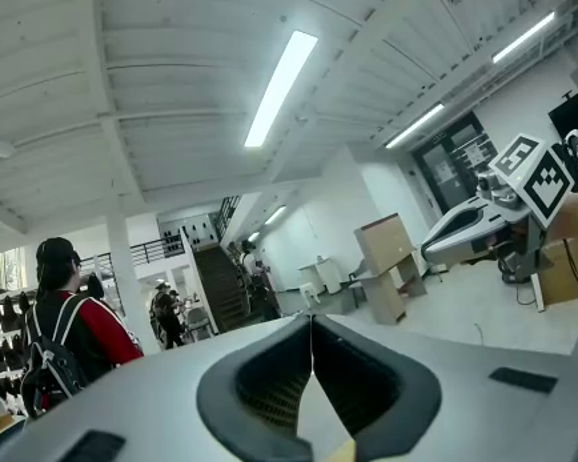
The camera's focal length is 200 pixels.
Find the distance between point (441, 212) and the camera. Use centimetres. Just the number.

405.6

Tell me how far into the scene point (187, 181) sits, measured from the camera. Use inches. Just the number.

107.7

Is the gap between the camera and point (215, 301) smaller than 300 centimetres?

no

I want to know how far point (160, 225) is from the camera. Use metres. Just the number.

5.021

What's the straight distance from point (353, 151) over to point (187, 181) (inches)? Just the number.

110.2

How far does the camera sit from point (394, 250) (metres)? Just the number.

2.424

